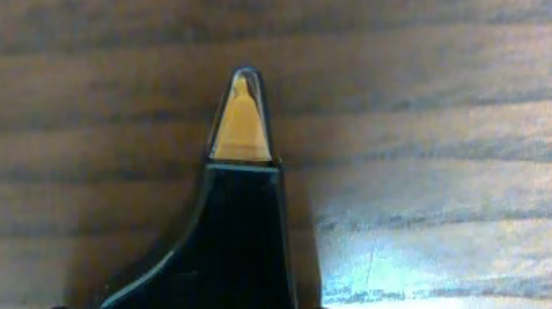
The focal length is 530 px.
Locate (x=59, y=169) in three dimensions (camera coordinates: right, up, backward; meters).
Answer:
(-0.037, -0.003, -0.085)

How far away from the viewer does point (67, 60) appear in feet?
0.264

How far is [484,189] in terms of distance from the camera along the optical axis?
98 mm

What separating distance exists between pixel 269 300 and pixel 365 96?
0.036 metres

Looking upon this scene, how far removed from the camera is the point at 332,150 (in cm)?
9.2

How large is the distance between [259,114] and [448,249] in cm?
4.5

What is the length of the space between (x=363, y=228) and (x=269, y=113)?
2.7 centimetres

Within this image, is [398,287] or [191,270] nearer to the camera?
[191,270]

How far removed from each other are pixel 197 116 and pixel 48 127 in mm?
25

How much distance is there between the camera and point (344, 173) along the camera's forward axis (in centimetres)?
9.3

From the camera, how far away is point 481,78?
9.2 centimetres

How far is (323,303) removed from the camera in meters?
0.100

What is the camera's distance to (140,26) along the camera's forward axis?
81 millimetres

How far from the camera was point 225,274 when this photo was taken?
3.15 inches

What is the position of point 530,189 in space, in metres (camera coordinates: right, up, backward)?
(0.043, -0.006, -0.099)

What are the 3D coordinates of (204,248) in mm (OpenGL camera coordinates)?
(-11, -14, -79)

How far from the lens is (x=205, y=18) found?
82 mm
